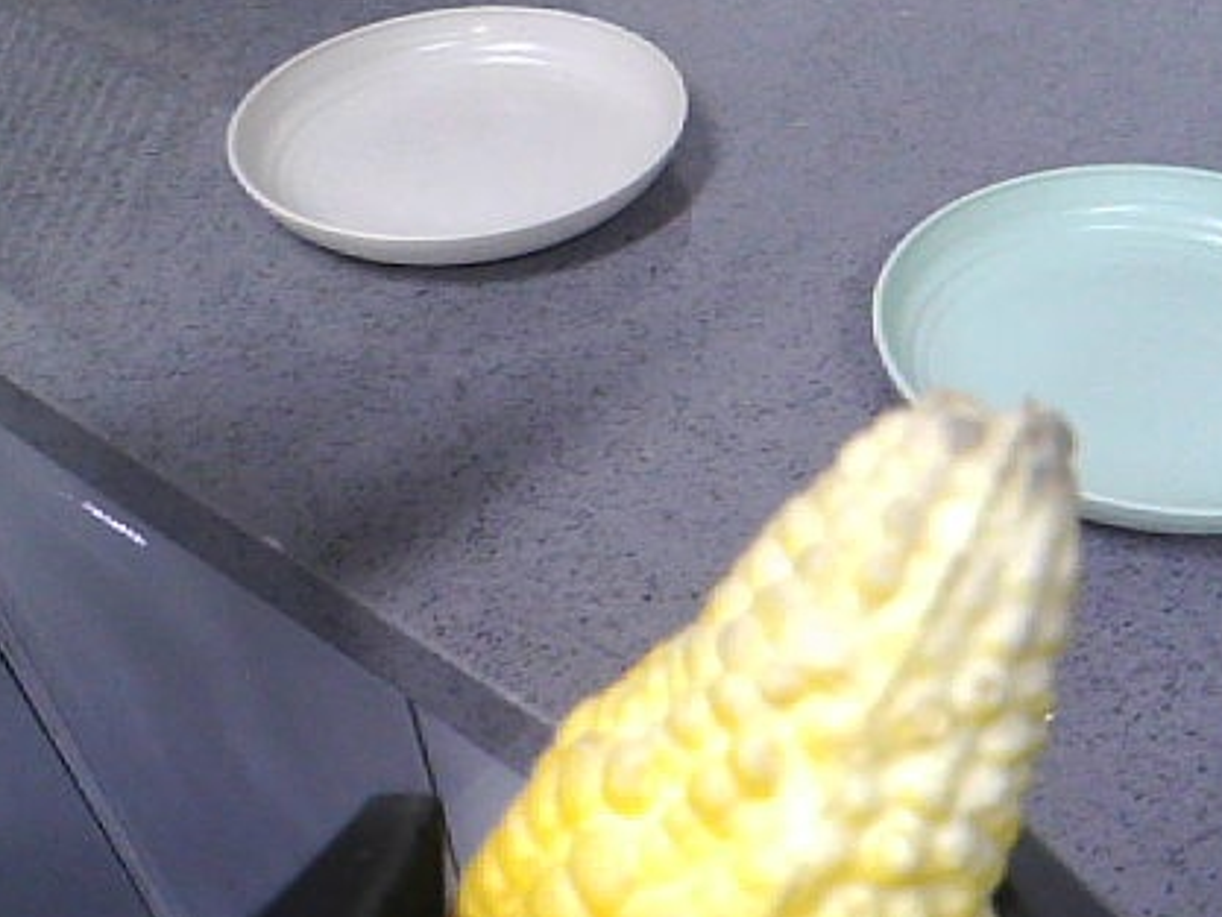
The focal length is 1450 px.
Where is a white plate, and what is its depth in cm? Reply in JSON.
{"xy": [479, 133], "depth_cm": 66.2}
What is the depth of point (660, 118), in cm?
63.0
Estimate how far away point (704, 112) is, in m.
0.668
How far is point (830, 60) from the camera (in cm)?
69.7
